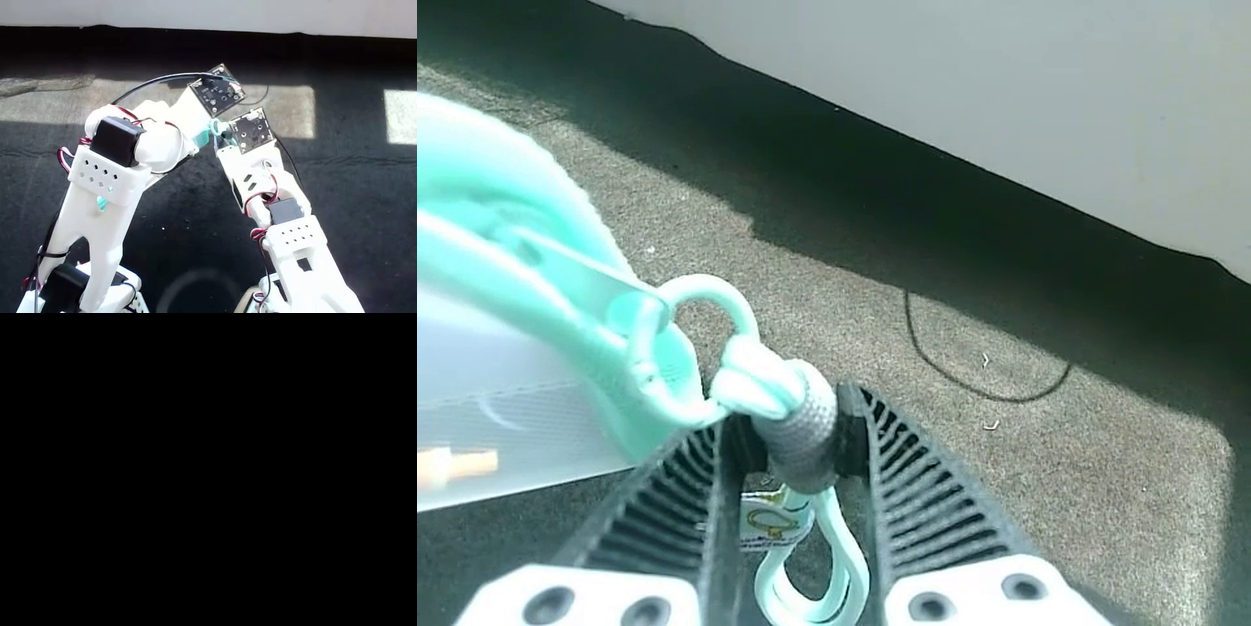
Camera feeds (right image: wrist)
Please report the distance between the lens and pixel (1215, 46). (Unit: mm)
Roughly 281 millimetres.
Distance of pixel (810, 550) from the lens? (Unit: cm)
I'd estimate 19.9 centimetres.
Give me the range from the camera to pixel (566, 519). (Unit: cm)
19.6 centimetres.
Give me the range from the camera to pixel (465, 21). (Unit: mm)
I'd estimate 313 millimetres.
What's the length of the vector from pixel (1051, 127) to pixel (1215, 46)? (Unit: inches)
It's about 3.3 inches.
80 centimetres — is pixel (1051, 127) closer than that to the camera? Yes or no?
yes
